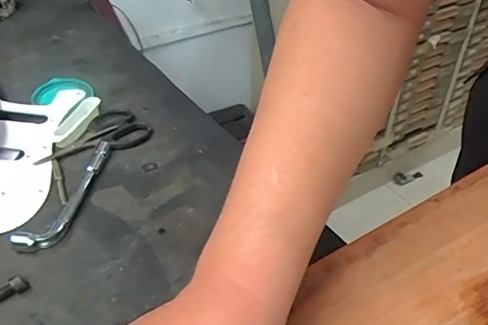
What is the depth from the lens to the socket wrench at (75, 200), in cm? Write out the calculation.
Edge pixels: (110, 147), (14, 249)
Physical size across the line of sight ≈ 12.3 cm
Size in the image = √((110 − 14)² + (249 − 147)²) = 140 px
Focal length ≈ 480 px
Distance from the camera = focal length × physical size / size in the image = 480 × 12.3 / 140 = 42.2 cm
